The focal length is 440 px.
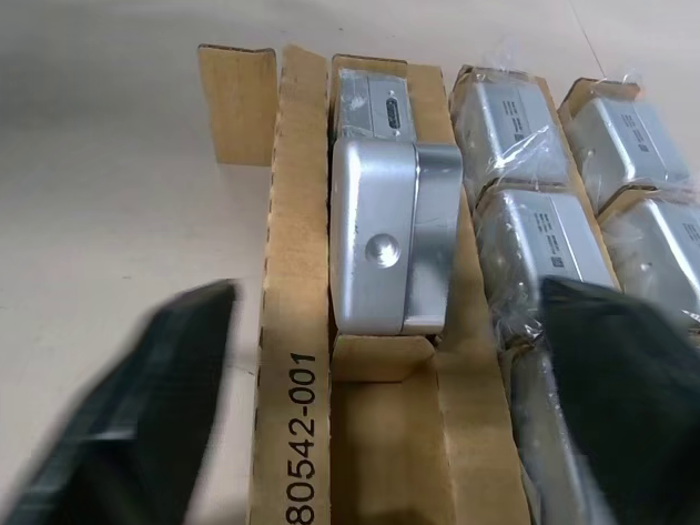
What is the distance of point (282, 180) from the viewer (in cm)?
13.1

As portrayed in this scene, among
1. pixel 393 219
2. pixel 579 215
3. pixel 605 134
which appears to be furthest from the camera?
pixel 605 134

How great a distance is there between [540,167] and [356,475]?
0.336 feet

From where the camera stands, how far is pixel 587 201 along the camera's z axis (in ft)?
0.477

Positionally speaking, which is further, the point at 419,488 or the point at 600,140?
the point at 600,140

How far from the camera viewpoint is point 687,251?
124 millimetres

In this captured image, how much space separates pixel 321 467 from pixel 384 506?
0.105 ft

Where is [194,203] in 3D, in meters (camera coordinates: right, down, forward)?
(-0.060, -0.023, 0.168)

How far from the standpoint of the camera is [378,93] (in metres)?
0.138

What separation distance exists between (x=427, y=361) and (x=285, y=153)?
0.075 m

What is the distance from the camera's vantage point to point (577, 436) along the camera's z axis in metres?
0.076

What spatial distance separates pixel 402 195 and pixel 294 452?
0.059 m

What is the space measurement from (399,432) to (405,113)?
0.094 meters

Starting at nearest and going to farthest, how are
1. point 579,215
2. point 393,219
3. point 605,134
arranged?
point 393,219, point 579,215, point 605,134

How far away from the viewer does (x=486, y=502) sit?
0.309 ft

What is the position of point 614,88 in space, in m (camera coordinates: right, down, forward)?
(0.096, -0.063, 0.159)

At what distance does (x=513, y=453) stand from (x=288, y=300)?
0.209ft

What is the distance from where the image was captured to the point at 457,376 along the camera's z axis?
0.350ft

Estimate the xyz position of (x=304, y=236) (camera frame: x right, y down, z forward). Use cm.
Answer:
(-1.3, -0.7, 12.2)

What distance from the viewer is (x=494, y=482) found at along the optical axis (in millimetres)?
96

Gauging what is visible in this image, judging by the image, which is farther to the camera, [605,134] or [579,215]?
[605,134]

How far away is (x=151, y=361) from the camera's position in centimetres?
6.5

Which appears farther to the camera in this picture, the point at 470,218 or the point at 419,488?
the point at 470,218
